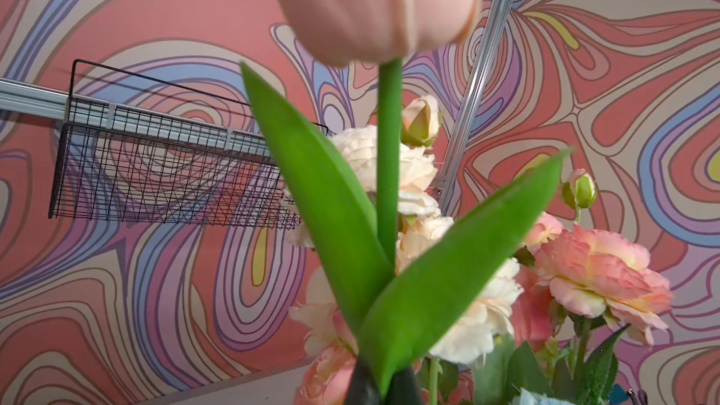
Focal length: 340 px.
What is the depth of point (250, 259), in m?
0.671
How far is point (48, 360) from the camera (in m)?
0.507
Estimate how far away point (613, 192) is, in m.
0.648
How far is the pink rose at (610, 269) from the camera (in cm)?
20.0
